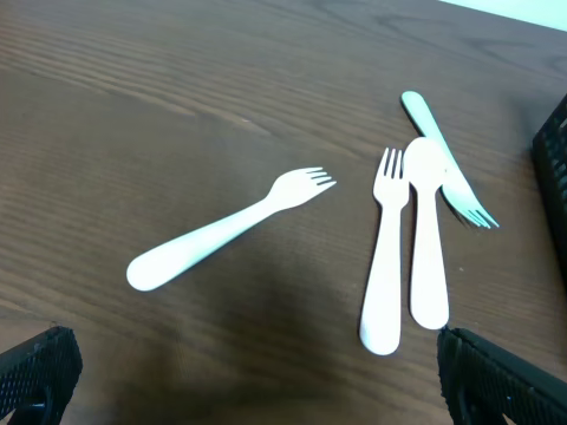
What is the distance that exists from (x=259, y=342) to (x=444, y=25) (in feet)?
1.52

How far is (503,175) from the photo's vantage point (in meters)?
0.33

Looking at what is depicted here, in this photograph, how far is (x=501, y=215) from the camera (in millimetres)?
304

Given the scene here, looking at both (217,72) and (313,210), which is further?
(217,72)

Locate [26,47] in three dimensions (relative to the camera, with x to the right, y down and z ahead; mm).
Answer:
(-223, -143, 314)

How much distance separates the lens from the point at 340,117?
0.34m

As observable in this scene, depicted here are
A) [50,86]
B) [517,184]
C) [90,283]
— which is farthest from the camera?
[517,184]

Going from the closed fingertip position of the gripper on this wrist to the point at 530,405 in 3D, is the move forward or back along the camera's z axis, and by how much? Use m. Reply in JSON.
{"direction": "back", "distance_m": 0.027}

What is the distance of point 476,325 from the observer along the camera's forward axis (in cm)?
24.1

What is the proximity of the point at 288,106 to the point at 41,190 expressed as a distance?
0.664ft

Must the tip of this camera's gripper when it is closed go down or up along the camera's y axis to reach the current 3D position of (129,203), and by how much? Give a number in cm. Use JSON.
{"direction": "up", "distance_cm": 4.0}

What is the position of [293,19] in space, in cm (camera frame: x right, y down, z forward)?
(1.0, -21.5, 42.7)

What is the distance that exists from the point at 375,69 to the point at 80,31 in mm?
287

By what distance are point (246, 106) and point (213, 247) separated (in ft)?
0.47

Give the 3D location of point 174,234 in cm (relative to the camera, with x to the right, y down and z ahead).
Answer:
(-6.9, 1.4, 23.5)

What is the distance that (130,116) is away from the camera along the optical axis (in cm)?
28.8

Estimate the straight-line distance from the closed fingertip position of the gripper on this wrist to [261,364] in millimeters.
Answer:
115

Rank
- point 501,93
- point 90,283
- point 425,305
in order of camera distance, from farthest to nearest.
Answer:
point 501,93 > point 425,305 > point 90,283

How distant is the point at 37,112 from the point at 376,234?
26.3 cm

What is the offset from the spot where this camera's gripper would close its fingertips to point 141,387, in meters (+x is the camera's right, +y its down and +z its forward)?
(-0.061, 0.052, 0.086)

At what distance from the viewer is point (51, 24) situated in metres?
0.34

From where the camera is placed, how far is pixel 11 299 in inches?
7.54

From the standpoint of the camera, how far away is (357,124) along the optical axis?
0.34 metres

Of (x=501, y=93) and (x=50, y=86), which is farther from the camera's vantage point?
(x=501, y=93)

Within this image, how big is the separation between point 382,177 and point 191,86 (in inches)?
6.91

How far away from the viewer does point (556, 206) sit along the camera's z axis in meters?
0.30

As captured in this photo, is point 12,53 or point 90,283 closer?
point 90,283
